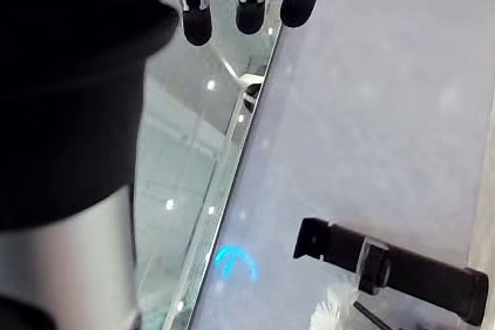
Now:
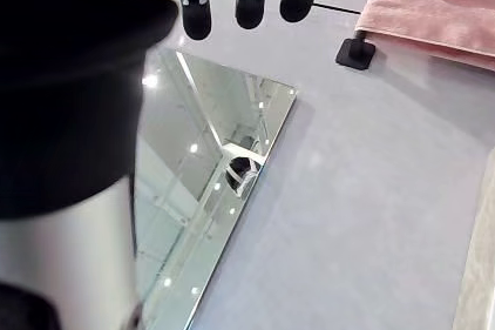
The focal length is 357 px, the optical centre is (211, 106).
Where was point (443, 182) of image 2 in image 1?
[462, 30]
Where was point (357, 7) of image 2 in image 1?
out of view
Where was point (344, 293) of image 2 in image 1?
[370, 153]
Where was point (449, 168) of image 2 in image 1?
[468, 14]
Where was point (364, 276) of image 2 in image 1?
[388, 135]
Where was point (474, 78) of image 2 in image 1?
out of view
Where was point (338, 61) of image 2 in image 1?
out of view
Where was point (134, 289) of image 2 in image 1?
on the gripper
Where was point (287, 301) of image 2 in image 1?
[316, 171]
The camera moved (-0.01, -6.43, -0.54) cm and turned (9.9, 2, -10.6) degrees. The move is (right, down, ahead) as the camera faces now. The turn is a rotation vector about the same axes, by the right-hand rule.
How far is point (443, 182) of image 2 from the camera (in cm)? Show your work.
In image 1: (462, 30)
Lens distortion: small
Without the rotation = (462, 30) rotated by (-9.9, -2, 10.6) degrees = (445, 138)
Disparity in y = 138 − 182 = -44 px
Pixels from centre = 138 − 106 = 32 px
Depth = (focal length × move down − pixels from centre × move ahead) ÷ disparity = (357 × (-6.43) − 32 × (-0.54)) ÷ (-44) = (-2295.51 − (-17.28)) ÷ (-44) = -2278.23 ÷ (-44) = 51.8 cm
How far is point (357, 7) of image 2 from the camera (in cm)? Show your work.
In image 1: out of view, so can't triangulate
Depth ≈ 73.6 cm
